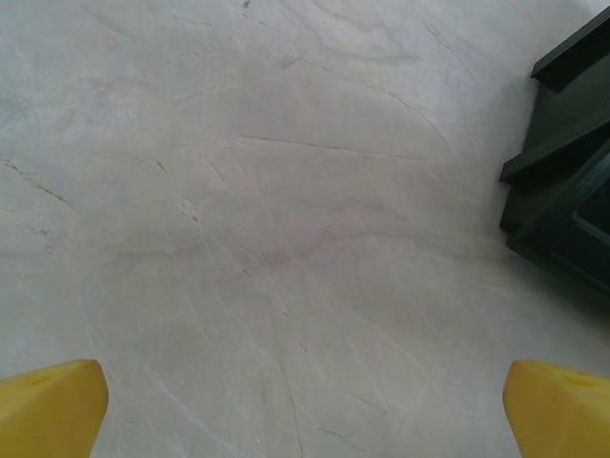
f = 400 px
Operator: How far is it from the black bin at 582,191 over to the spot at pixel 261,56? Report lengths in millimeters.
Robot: That's roughly 161 millimeters.
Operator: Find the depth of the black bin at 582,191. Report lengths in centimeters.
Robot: Depth: 16.6 centimeters.
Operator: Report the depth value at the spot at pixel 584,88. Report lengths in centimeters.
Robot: About 21.5 centimeters.
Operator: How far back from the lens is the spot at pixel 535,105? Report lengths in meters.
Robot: Its depth is about 0.260 meters.
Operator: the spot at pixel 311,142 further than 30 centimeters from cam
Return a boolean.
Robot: False
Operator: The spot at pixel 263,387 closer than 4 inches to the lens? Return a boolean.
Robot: False
